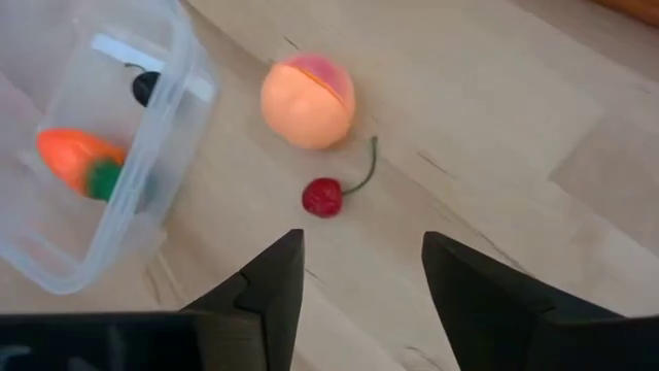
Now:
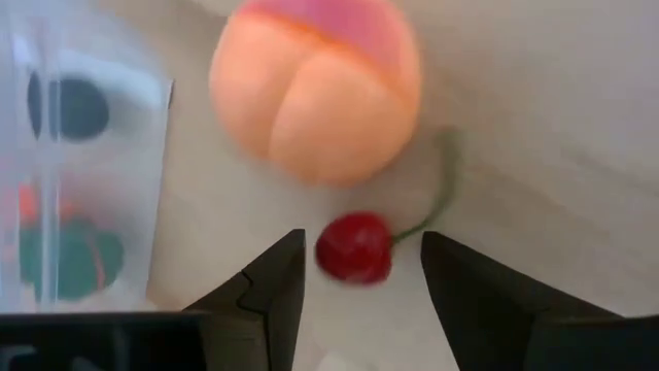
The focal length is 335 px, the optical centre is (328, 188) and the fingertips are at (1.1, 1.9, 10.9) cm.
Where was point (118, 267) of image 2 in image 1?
[150, 200]
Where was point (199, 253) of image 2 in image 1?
[213, 196]
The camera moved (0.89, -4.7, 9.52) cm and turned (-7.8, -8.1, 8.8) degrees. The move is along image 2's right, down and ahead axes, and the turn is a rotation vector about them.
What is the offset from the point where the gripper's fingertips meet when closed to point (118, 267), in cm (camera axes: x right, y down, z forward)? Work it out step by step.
In image 1: (150, 200)
Lens distortion: small
Without the rotation = (150, 200) rotated by (7.8, 8.1, -8.8) degrees = (207, 177)
Shift in y = 177 − 267 = -90 px
Pixels from centre = 177 − 188 = -11 px
Depth = (focal length × move down − pixels from centre × move ahead) / shift = (335 × (-4.7) − (-11) × 9.52) / (-90) = (-1574.5 − (-104.72)) / (-90) = -1469.78 / (-90) = 16.3 cm
Right of the camera = (x − centre x) × depth / focal length = (118 − 328) × 16.3 / 335 = -10.2 cm
Down from the camera = (y − centre y) × depth / focal length = (267 − 188) × 16.3 / 335 = 3.8 cm
Offset = (right, down, depth) − fingertips = (-10.2, 3.8, 16.3) − (1.1, 1.9, 10.9) = (-11.3, 1.9, 5.4) cm
Would closing now pinch that exact spot? no
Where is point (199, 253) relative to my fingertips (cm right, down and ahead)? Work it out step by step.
In image 1: (213, 196)
Lens distortion: small
Without the rotation = (213, 196) rotated by (7.8, 8.1, -8.8) degrees = (262, 164)
Shift in y = 164 − 253 = -89 px
Pixels from centre = 164 − 188 = -24 px
Depth = (focal length × move down − pixels from centre × move ahead) / shift = (335 × (-4.7) − (-24) × 9.52) / (-89) = (-1574.5 − (-228.48)) / (-89) = -1346.02 / (-89) = 15.1 cm
Right of the camera = (x − centre x) × depth / focal length = (199 − 328) × 15.1 / 335 = -5.8 cm
Down from the camera = (y − centre y) × depth / focal length = (253 − 188) × 15.1 / 335 = 2.9 cm
Offset = (right, down, depth) − fingertips = (-5.8, 2.9, 15.1) − (1.1, 1.9, 10.9) = (-6.9, 1.0, 4.2) cm
Would closing now pinch that exact spot? no
